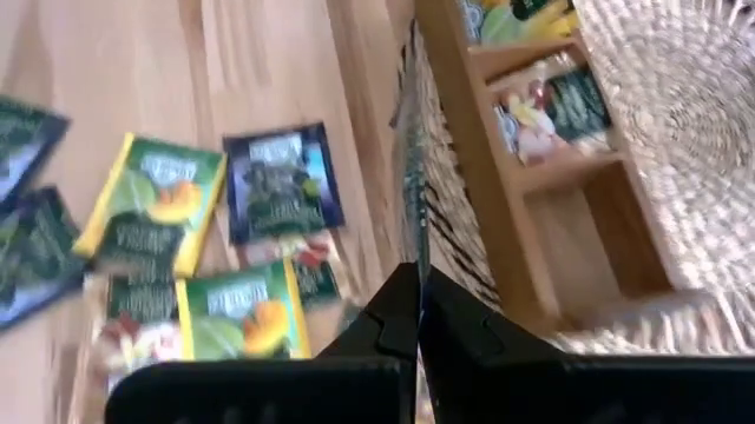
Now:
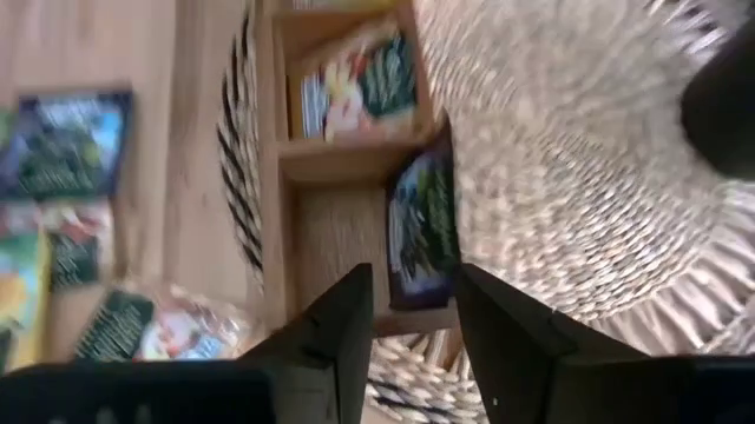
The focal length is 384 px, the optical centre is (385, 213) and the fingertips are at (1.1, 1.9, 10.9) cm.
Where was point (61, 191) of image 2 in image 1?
[292, 222]
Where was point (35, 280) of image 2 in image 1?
[292, 303]
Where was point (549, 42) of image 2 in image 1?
[653, 58]
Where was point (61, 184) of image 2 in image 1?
[291, 216]
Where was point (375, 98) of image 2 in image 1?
[566, 122]
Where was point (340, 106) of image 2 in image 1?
[530, 130]
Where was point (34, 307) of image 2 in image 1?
[296, 327]
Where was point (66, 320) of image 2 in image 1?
[317, 337]
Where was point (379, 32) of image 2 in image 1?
[556, 65]
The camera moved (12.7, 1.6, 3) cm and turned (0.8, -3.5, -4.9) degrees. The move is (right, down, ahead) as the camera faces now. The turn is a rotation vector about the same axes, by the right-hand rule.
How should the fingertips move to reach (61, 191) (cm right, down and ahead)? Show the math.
Match in image 1: (292, 222)
Lens distortion: small
With the camera's turn undone = (292, 222) rotated by (-0.8, 3.5, 4.9) degrees = (316, 220)
Shift in x = 316 - 61 = 255 px
Pixels from centre = 316 - 385 = -69 px
Depth = (focal length · move right - pixels from centre · move ahead) / shift = (384 · 12.7 - (-69) · 3) / 255 = (4876.8 - (-207)) / 255 = 5083.8 / 255 = 19.9 cm
Right of the camera ≈ -17.1 cm
Down from the camera ≈ -1.2 cm
From the fingertips = (right, down, depth) - fingertips = (-17.1, -1.2, 19.9) - (1.1, 1.9, 10.9) = (-18.2, -3.1, 9.0) cm
Would closing now pinch that exact spot? no
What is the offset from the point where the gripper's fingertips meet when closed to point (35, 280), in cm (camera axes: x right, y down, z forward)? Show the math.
Match in image 1: (292, 303)
Lens distortion: small
With the camera's turn undone = (292, 303) rotated by (-0.8, 3.5, 4.9) degrees = (309, 300)
Shift in x = 309 - 35 = 274 px
Pixels from centre = 309 - 385 = -76 px
Depth = (focal length · move right - pixels from centre · move ahead) / shift = (384 · 12.7 - (-76) · 3) / 274 = (4876.8 - (-228)) / 274 = 5104.8 / 274 = 18.6 cm
Right of the camera ≈ -17.2 cm
Down from the camera ≈ 3.3 cm
From the fingertips = (right, down, depth) - fingertips = (-17.2, 3.3, 18.6) - (1.1, 1.9, 10.9) = (-18.3, 1.4, 7.7) cm
Would closing now pinch that exact spot? no
